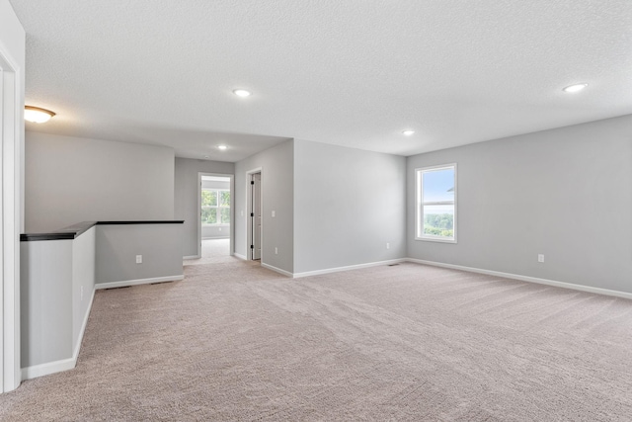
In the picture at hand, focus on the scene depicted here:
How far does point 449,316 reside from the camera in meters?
3.30

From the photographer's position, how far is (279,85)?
9.97ft

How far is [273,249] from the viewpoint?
19.3ft

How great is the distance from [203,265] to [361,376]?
5030mm

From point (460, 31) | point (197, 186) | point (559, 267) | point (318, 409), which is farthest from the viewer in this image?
point (197, 186)

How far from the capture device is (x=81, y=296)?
2.79 meters

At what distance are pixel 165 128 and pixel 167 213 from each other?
1918 mm

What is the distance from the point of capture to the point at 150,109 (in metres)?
3.73

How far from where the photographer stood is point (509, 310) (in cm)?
350

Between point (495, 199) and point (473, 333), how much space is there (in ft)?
10.9

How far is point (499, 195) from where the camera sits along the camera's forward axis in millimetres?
5312

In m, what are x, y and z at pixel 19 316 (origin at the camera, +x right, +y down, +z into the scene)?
(-1.96, 0.70, 2.00)

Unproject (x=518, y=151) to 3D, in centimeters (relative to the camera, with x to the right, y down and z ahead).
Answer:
(338, -99, 504)

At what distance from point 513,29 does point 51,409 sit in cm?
377

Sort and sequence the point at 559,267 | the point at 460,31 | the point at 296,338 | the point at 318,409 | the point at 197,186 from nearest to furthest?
the point at 318,409
the point at 460,31
the point at 296,338
the point at 559,267
the point at 197,186

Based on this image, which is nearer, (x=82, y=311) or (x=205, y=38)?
(x=205, y=38)

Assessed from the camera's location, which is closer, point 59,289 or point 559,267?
point 59,289

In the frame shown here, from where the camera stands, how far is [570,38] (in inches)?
85.5

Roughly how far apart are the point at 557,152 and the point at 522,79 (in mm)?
2462

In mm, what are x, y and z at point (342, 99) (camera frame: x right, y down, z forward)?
(296, -1263, 3426)

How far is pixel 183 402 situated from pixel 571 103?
188 inches

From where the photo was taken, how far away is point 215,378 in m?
2.09

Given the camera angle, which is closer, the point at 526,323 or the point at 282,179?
the point at 526,323
